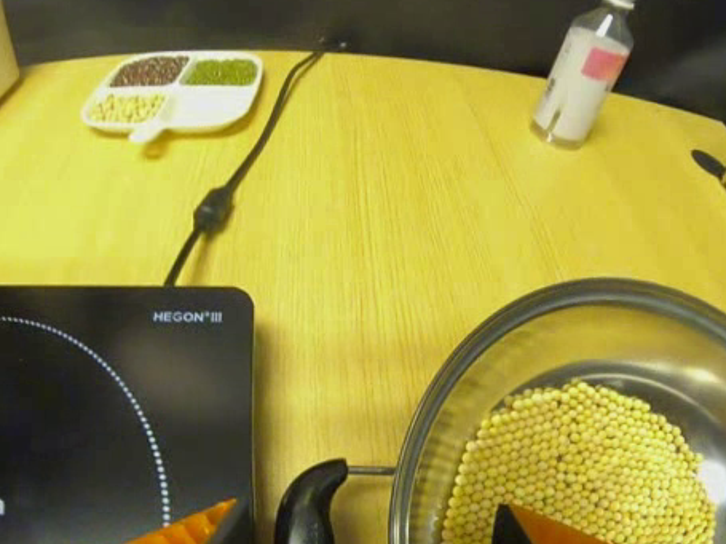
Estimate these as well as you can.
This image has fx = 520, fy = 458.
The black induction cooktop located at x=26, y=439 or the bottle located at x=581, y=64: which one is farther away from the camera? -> Probably the bottle.
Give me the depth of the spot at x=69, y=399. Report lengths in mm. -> The depth is 187 mm.
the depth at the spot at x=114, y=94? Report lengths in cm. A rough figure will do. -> About 41 cm.
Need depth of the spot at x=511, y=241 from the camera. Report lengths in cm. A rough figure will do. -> 36 cm or so.
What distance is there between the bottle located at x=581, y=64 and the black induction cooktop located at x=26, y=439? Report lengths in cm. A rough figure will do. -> Around 49 cm.
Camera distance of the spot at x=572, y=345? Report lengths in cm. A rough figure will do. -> It's 24 cm away.
